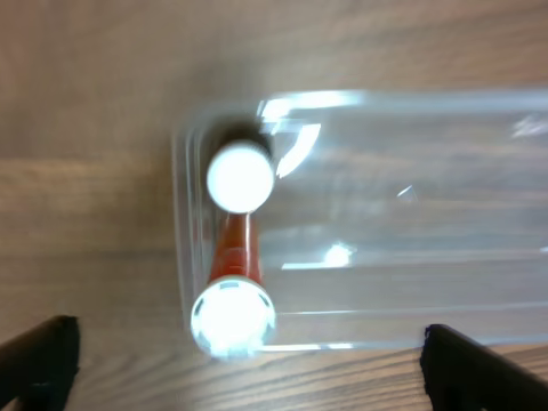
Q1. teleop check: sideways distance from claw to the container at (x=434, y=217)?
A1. 145 mm right

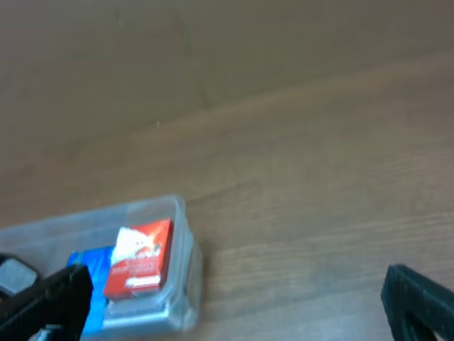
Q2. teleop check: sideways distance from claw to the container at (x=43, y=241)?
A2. 266 mm left

